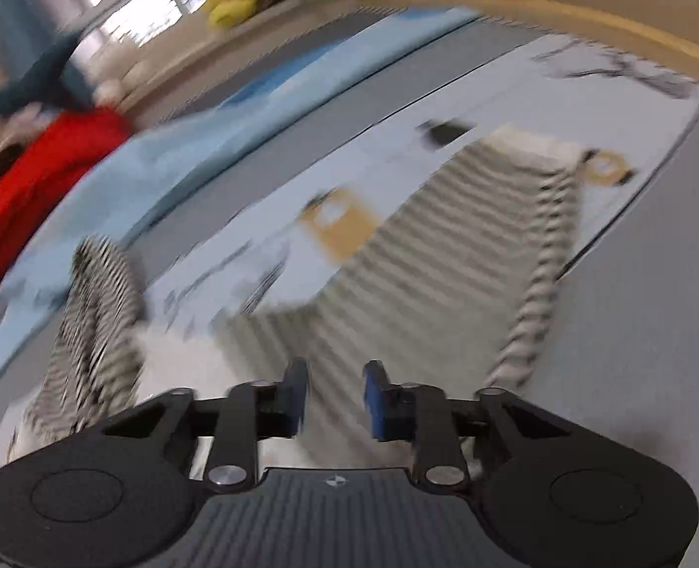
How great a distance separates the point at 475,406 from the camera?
0.09 metres

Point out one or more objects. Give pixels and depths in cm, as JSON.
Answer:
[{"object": "hood", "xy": [93, 315], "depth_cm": 41.2}, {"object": "red cloth", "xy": [34, 187], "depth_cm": 48.1}]

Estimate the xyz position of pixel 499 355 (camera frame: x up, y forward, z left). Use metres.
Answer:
(-0.043, 0.207, -0.091)

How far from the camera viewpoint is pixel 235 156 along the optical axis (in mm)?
538

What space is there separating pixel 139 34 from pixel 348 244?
185.0 cm

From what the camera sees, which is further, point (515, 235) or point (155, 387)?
point (155, 387)

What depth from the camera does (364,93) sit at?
0.53 metres

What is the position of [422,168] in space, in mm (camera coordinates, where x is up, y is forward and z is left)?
(119, 362, -75)

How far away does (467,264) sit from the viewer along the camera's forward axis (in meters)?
0.26

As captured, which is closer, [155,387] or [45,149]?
[155,387]

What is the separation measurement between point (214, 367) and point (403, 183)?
0.812ft

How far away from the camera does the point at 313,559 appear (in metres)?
0.04

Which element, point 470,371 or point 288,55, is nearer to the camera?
point 470,371

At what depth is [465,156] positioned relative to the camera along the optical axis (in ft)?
1.06

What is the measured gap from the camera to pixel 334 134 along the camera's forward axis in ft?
1.57

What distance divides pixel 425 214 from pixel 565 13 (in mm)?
533

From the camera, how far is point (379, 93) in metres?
0.51

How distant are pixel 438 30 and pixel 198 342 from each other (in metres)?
0.68
